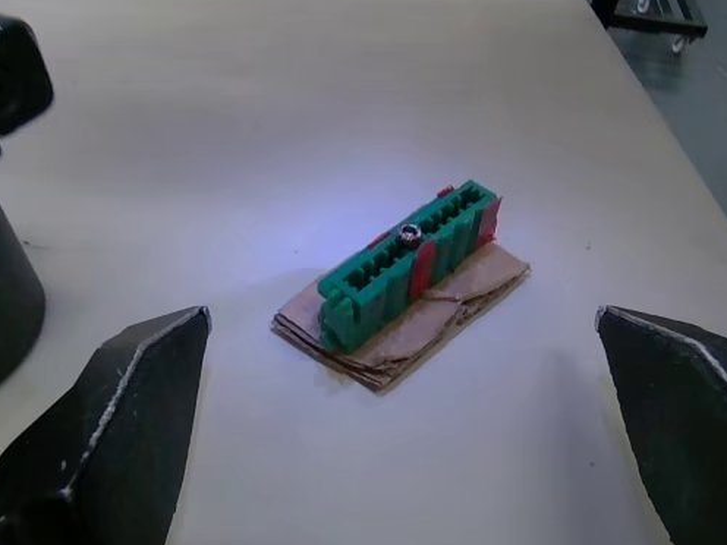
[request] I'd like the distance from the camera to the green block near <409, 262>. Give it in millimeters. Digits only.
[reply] 115
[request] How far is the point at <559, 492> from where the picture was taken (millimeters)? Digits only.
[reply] 96
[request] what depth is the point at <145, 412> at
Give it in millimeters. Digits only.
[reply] 72
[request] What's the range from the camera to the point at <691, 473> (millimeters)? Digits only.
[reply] 74
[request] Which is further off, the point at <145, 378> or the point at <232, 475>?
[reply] point at <232, 475>
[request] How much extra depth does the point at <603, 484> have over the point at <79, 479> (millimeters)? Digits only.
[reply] 39
